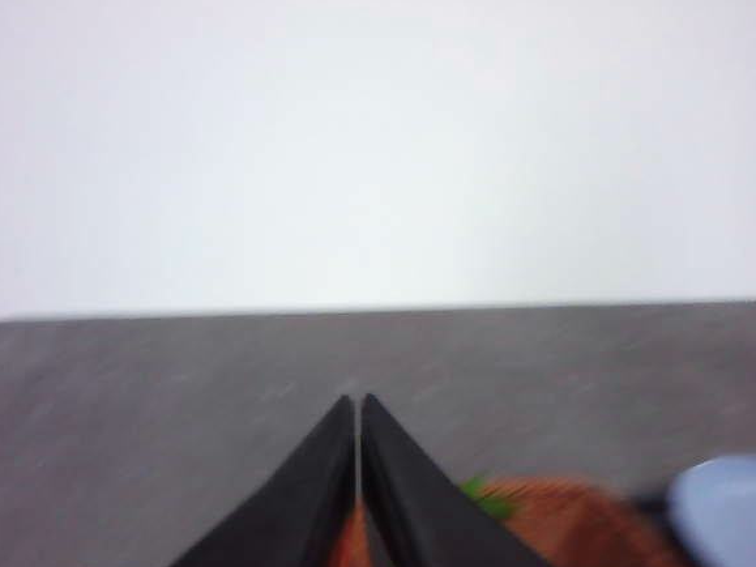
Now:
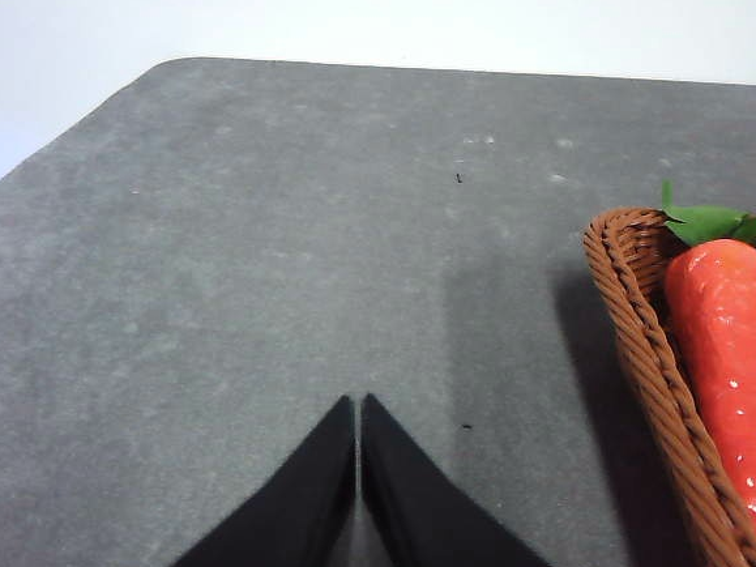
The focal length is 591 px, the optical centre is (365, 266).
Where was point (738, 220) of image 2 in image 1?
hidden
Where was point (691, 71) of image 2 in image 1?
[436, 299]
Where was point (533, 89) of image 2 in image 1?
[316, 327]
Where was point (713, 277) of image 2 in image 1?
hidden
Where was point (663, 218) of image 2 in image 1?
hidden
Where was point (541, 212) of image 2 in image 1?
hidden
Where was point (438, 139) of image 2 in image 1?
[233, 397]
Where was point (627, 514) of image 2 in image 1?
out of view
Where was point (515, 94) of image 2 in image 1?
[301, 335]
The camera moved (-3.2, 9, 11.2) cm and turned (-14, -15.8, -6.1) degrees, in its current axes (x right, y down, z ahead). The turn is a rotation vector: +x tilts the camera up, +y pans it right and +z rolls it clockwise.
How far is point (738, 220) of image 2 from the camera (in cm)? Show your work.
Same point in image 1: hidden, so can't triangulate
Estimated depth ≈ 28.9 cm
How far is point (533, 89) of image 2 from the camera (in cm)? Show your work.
Same point in image 1: (316, 327)
Lens distortion: small
Without the rotation = (316, 327) rotated by (14, 15.8, 6.1) degrees = (483, 184)
Parallax in y = 184 − 89 = 95 px
Pixels from centre = 184 − 266 = -82 px
Depth = (focal length × move down − pixels from centre × move ahead) ÷ parallax = (591 × 9 − (-82) × 11.2) ÷ 95 = (5319 − (-918.4)) ÷ 95 = 6237.4 ÷ 95 = 65.7 cm
